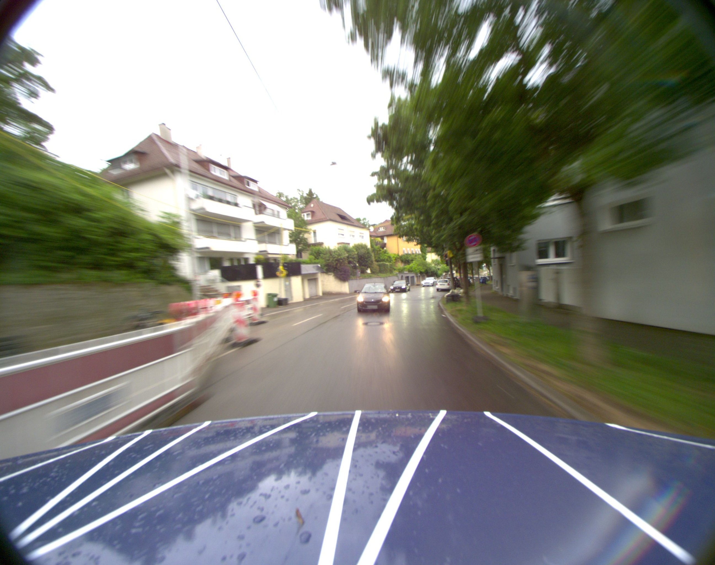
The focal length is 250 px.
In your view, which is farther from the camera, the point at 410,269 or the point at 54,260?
the point at 410,269

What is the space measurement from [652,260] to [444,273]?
62.5 m

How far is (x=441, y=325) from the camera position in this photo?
9245 millimetres

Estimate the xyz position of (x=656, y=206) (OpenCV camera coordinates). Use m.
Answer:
(6.72, -1.78, 5.66)

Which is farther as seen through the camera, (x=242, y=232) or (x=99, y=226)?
(x=242, y=232)

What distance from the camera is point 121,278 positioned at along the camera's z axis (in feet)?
31.5

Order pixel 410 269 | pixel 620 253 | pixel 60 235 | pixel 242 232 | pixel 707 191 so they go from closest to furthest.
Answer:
pixel 707 191 → pixel 620 253 → pixel 60 235 → pixel 242 232 → pixel 410 269

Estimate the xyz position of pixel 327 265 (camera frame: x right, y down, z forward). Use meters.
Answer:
(-3.96, -2.53, 32.04)

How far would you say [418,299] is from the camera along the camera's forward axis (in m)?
21.1

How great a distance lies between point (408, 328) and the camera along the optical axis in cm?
870

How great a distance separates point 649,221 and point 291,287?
19.6 m

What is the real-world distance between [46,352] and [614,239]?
16.2 m

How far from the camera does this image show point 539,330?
17.8 ft

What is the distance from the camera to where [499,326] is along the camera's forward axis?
289 inches

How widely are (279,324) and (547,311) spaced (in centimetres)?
1131

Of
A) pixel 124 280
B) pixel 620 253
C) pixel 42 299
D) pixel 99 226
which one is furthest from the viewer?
pixel 124 280

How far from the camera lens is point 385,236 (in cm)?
6111

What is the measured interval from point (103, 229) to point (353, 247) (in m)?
28.3

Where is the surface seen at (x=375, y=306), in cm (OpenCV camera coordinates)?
(87, 107, 1306)

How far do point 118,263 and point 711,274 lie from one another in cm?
1662

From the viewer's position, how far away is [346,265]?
31.6 metres

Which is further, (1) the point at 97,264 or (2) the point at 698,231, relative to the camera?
(1) the point at 97,264

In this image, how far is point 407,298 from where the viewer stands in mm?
21888
